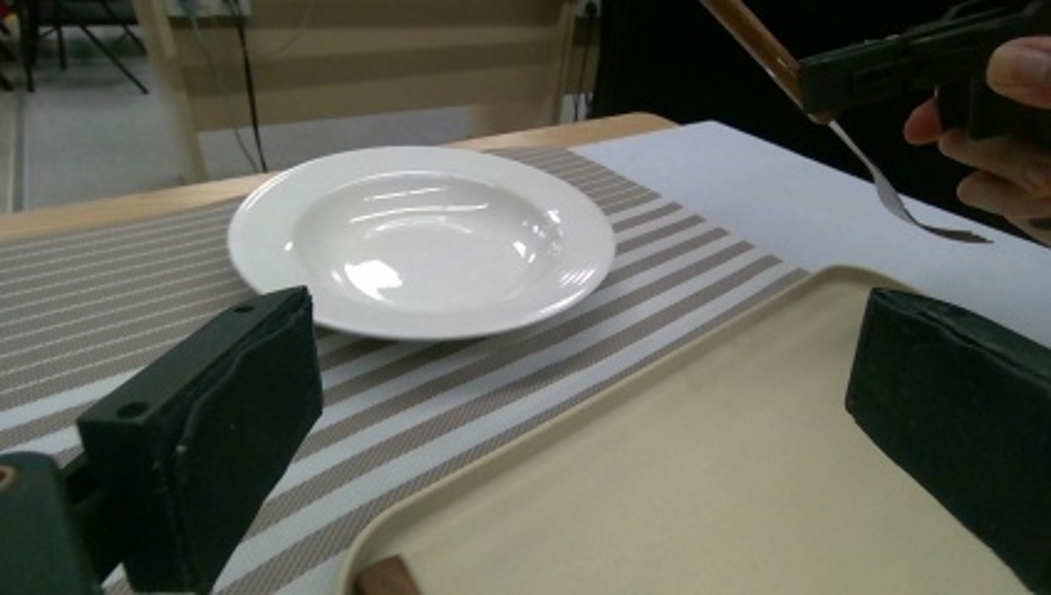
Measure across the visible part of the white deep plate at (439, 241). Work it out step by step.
Physical size ≈ 20.2 cm
Opposite edges: (229, 242), (613, 242)
Size in pixels = 613 − 229 = 384 px
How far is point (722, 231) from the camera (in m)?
0.41
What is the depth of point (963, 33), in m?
0.21
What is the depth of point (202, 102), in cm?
130.6
